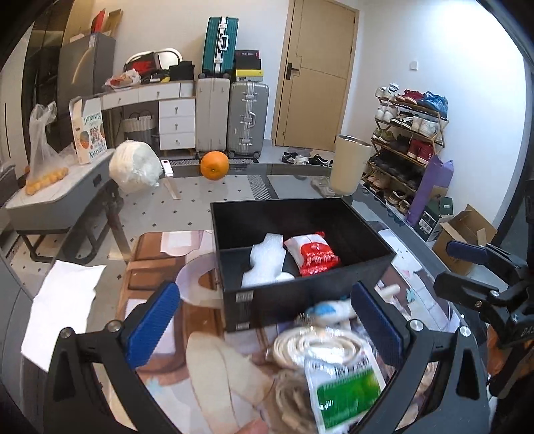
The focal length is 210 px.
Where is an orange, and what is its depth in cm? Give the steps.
Position in the image: (214, 165)
Endpoints: (200, 165), (229, 165)
Apparent size = 229 − 200 = 29 px
Real size ≈ 6.1 cm
Distance from the camera = focal length × real size ÷ apparent size = 210 × 6.1 ÷ 29 = 44.2 cm
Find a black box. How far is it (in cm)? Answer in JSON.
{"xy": [242, 225], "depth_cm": 24.6}
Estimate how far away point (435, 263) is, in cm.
28.7
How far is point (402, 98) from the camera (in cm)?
114.4
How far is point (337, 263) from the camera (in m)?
0.25
